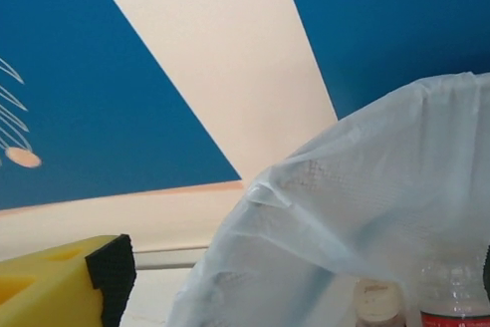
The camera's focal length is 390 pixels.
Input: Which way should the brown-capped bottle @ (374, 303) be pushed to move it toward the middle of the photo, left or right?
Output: Left.
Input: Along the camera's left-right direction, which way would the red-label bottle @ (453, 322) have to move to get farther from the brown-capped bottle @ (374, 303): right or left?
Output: Right.
